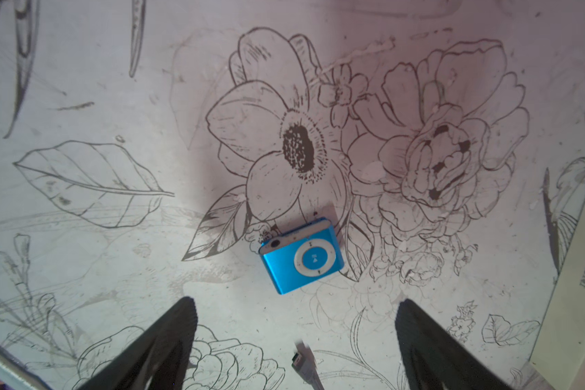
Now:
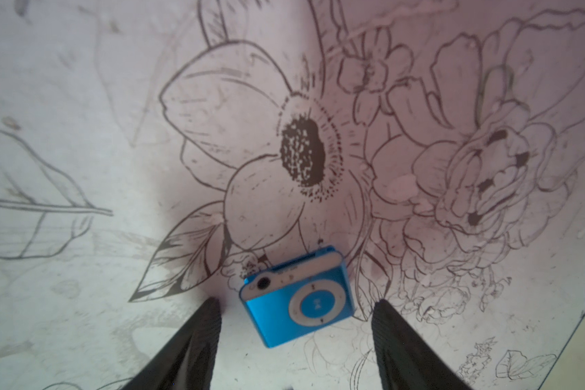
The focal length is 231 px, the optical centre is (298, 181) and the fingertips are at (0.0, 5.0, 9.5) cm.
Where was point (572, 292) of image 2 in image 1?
[538, 259]
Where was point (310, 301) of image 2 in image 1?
[309, 256]
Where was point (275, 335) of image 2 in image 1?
[285, 283]
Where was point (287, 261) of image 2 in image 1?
[292, 229]
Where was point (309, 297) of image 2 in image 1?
[308, 252]
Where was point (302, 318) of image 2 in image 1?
[304, 269]
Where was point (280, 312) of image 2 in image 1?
[288, 263]
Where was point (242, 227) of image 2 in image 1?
[259, 203]
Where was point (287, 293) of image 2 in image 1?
[292, 248]
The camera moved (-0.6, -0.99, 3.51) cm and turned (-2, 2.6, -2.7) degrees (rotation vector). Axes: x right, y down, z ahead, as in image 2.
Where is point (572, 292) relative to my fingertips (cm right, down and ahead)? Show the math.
In image 1: (538, 259)
Lens distortion: small
Corrected for the turn = (538, 259) rotated by (2, -2.6, 2.7) degrees = (511, 257)
Shift in x = 511 - 572 = -61 px
Pixels from centre = 511 - 298 = 213 px
Depth = (focal length * move right - pixels from centre * move ahead) / shift = (231 * (-0.6) - 213 * 3.51) / (-61) = (-138.6 - 747.63) / (-61) = -886.23 / (-61) = 14.5 cm
Right of the camera ≈ 17.2 cm
Down from the camera ≈ 6.5 cm
Offset = (right, down, depth) - fingertips = (17.2, 6.5, 14.5) - (0.0, 5.0, 9.5) = (17.2, 1.5, 5.0) cm
Is that point where the fingertips would close? no
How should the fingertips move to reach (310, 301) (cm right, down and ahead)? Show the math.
In image 1: (309, 256)
Lens distortion: small
Corrected for the turn = (309, 256) rotated by (2, -2.6, 2.7) degrees = (295, 247)
Shift in y = 247 - 301 = -54 px
Pixels from centre = 247 - 181 = 66 px
Depth = (focal length * move down - pixels from centre * move ahead) / shift = (231 * (-0.99) - 66 * 3.51) / (-54) = (-228.69 - 231.66) / (-54) = -460.35 / (-54) = 8.5 cm
Right of the camera ≈ 0.4 cm
Down from the camera ≈ 4.2 cm
Offset = (right, down, depth) - fingertips = (0.4, 4.2, 8.5) - (0.0, 5.0, 9.5) = (0.4, -0.8, -1.0) cm
Is that point where the fingertips would close? maybe
